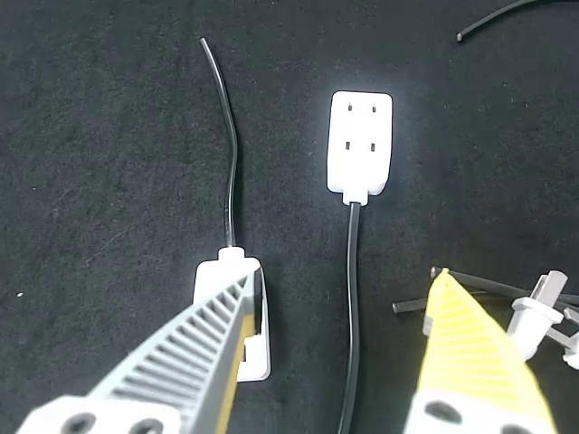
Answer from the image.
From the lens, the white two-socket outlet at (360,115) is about 7.7 inches away.
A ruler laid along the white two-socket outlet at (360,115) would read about 2.1 inches.
